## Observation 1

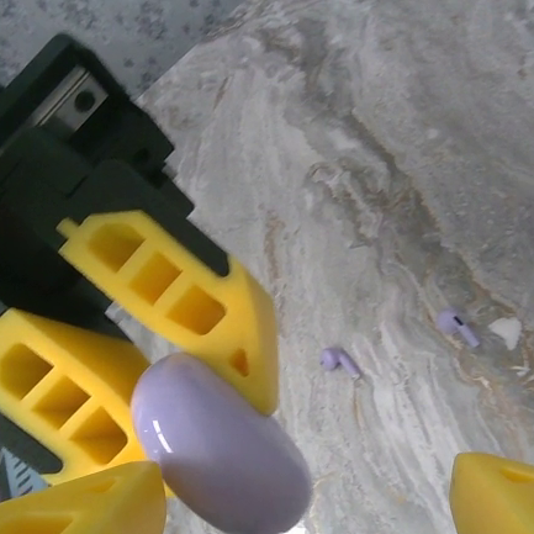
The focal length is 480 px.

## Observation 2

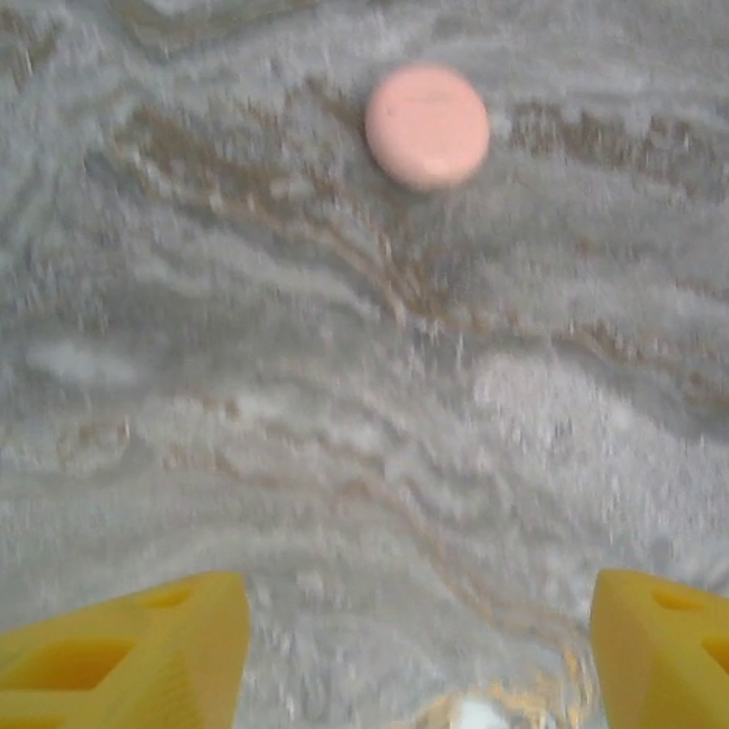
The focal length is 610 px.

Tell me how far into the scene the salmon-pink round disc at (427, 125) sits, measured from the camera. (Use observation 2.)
approximately 22.9 cm
